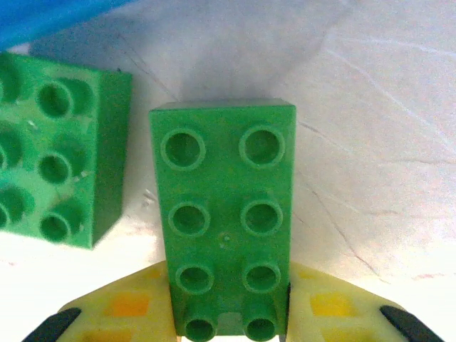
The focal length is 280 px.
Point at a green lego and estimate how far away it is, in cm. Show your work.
Location: (64, 113)
Edge pixels: (52, 241), (66, 64)
Size in pixels = √((66 − 52)² + (241 − 64)²) = 178 px
True size ≈ 4.5 cm
Depth = focal length × true size ÷ size in pixels = 280 × 4.5 ÷ 178 = 7.1 cm
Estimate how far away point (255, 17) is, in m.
0.074
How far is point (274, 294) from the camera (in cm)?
6.8
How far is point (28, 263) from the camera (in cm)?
10.4
